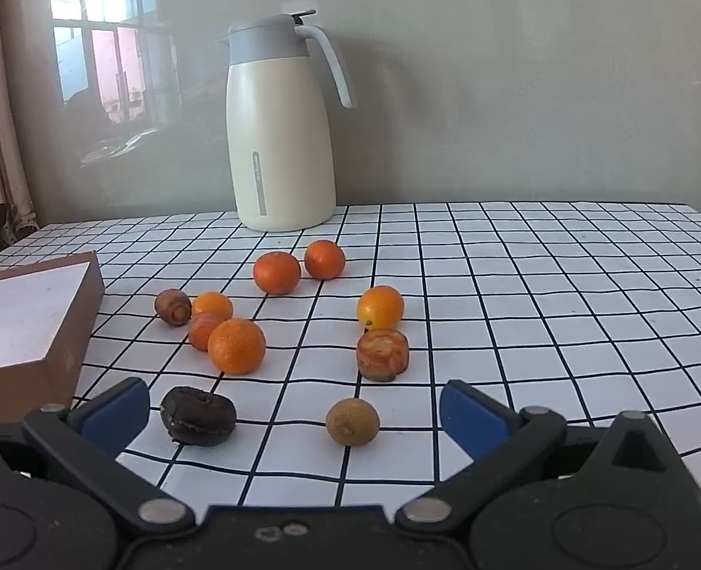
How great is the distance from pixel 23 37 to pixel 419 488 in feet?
3.069

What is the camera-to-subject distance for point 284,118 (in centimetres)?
49.8

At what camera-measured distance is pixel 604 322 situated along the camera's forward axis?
0.318 metres

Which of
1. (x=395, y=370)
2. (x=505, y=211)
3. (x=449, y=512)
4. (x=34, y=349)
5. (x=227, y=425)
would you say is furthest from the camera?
(x=505, y=211)

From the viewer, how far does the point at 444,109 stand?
598 millimetres

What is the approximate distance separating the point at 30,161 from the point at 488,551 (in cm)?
93.9

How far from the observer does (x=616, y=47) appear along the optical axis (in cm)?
52.1

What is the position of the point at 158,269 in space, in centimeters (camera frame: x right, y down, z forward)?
(-21.3, -1.7, 47.0)

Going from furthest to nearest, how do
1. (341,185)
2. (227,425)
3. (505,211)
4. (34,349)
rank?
(341,185)
(505,211)
(34,349)
(227,425)

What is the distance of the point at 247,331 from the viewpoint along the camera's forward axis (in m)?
0.289

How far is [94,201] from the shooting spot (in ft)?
2.331

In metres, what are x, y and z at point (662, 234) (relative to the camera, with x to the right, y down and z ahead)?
(0.401, -0.060, 0.469)

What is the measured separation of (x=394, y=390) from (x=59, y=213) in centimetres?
76.8

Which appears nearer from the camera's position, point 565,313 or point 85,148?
point 565,313

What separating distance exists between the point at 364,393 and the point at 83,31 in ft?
2.448

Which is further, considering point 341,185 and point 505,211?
point 341,185

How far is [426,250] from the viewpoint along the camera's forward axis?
1.544 ft

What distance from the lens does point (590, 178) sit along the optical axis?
0.611 meters

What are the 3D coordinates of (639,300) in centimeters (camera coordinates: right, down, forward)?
(25.9, 1.5, 34.0)

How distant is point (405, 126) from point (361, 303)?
0.379 metres

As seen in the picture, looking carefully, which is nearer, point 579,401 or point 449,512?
point 449,512

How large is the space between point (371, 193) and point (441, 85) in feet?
0.631

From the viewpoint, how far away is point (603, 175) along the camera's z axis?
0.605 m
